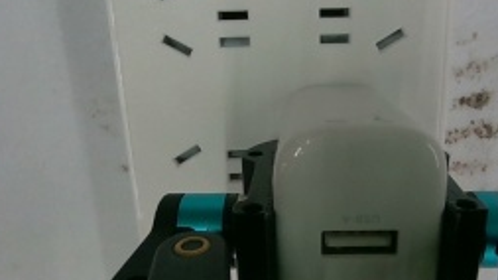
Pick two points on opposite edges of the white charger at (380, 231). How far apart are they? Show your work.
Actual size ≈ 2.9 cm
Edge pixels: (276, 231), (439, 231)
Size in the image = 439 - 276 = 163 px
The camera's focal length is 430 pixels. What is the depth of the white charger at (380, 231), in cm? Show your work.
Distance = focal length · actual size / size in the image = 430 · 2.9 / 163 = 7.7 cm
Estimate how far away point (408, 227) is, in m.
0.07
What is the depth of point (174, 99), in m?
0.11
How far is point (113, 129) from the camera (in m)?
0.14
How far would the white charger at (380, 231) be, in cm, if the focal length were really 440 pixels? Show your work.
Distance = focal length · actual size / size in the image = 440 · 2.9 / 163 = 7.8 cm
